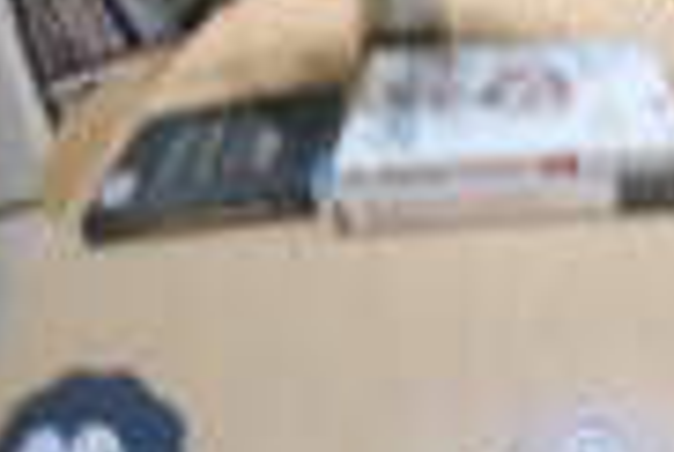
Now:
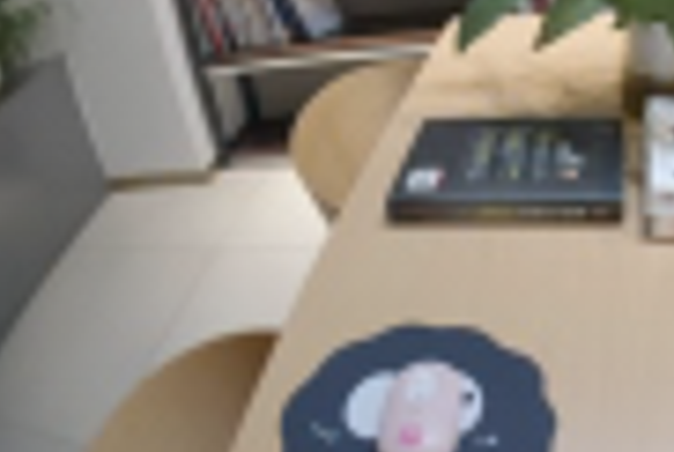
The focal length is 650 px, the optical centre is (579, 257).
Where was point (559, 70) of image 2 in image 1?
[305, 37]
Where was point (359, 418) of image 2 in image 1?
out of view
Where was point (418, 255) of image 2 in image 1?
[103, 283]
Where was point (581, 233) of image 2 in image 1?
[269, 234]
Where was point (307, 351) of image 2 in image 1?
out of view
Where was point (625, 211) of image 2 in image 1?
[320, 200]
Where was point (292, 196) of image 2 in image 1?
hidden
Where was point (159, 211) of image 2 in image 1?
[19, 239]
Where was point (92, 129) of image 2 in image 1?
out of view
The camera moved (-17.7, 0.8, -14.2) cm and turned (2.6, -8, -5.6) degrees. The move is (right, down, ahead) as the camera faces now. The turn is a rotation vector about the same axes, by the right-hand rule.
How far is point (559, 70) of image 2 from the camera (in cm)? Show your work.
Match in image 1: (305, 37)
Lens distortion: too large to triangulate
Depth by eye ≈ 95.7 cm
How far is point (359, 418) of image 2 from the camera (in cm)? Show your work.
Match in image 1: out of view, so can't triangulate
Depth by eye ≈ 47.4 cm
